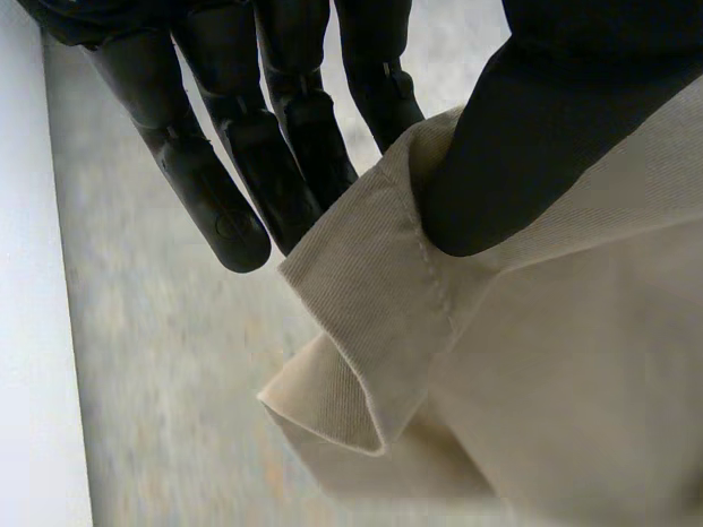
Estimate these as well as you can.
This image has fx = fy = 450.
The estimated depth of the spot at pixel column 205, row 428 from the camera is 54.4 centimetres.
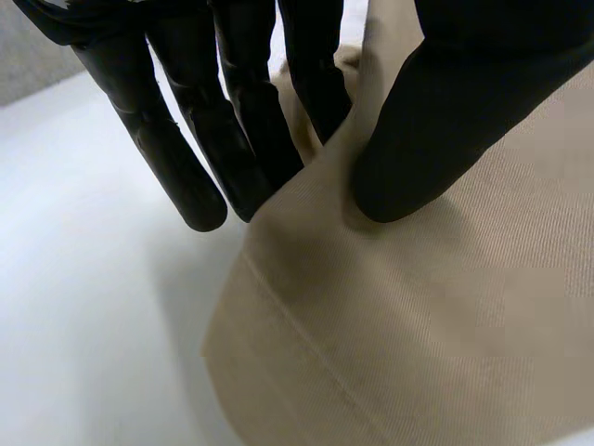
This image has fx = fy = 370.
The estimated depth of the spot at pixel column 58, row 239 from the camera is 22.3 centimetres.
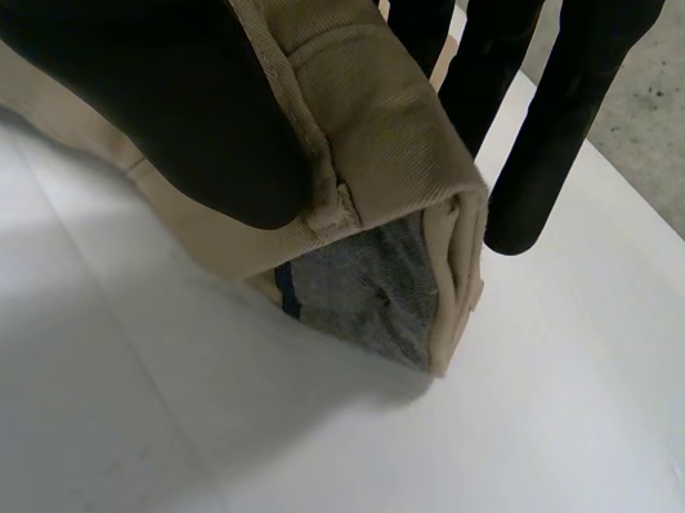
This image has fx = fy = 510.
The estimated depth of the spot at pixel column 576, row 193 from the camera is 37.8 centimetres.
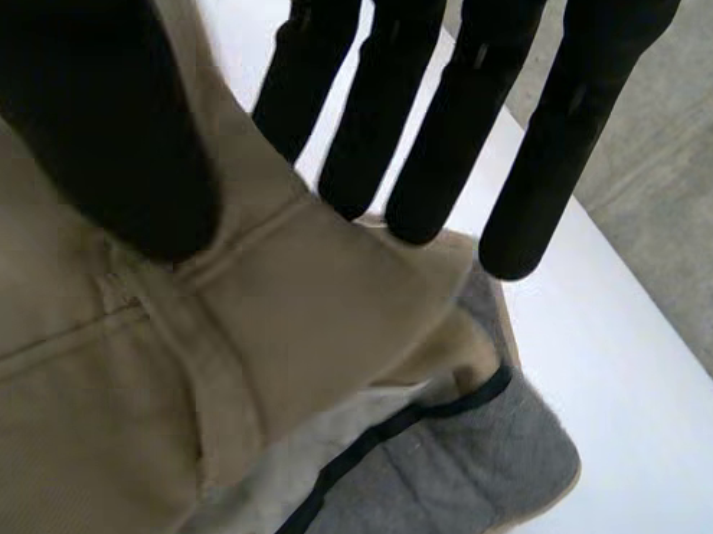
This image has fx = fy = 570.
The estimated depth of the spot at pixel column 625, row 514 from the camera is 24.0 centimetres.
